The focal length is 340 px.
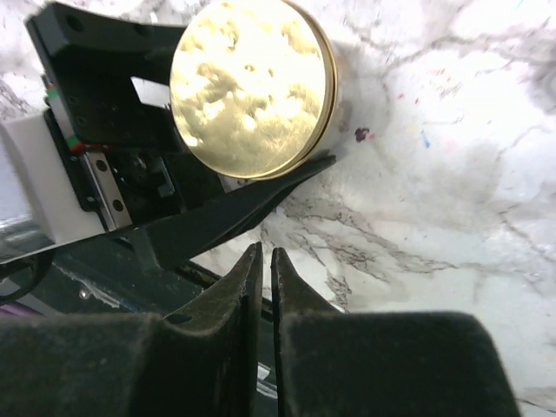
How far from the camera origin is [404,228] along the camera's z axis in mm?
210

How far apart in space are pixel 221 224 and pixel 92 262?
24.5 cm

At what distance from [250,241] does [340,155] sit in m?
0.095

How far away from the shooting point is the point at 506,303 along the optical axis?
7.77 inches

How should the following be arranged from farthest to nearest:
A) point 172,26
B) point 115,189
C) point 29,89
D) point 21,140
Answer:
point 29,89
point 172,26
point 115,189
point 21,140

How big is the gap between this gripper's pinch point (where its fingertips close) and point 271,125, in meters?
0.060

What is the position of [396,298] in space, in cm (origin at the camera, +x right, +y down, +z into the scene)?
(7.6, 5.8, 22.4)

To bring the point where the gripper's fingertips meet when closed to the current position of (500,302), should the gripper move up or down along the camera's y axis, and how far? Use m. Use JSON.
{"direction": "down", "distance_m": 0.035}

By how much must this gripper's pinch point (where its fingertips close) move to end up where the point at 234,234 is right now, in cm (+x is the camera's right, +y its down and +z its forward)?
(-2.3, -0.4, 6.7)

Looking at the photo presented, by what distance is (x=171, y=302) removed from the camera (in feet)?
1.027

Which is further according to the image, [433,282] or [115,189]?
[433,282]

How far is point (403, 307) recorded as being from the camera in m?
0.224

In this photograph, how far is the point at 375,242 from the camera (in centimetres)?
22.0

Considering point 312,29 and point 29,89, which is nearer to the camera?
point 312,29

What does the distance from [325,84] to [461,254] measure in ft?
0.431

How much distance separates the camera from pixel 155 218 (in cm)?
18.1

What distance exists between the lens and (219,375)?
0.054 meters

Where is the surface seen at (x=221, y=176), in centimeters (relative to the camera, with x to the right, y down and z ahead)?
(-4.3, -2.5, 25.1)

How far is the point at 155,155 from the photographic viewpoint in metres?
0.187

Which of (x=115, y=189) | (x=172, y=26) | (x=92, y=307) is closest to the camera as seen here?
(x=115, y=189)

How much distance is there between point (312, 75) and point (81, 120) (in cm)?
10.2

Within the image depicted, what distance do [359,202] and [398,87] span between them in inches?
2.83

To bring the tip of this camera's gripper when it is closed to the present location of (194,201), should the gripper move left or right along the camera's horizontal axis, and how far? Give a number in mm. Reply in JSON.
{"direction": "left", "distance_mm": 45}

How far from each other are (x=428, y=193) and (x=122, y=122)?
0.565 ft

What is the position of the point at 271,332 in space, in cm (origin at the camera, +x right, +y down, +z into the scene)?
(-0.1, 1.4, 4.0)

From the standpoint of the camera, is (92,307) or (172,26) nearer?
(172,26)

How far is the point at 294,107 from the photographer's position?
151 mm
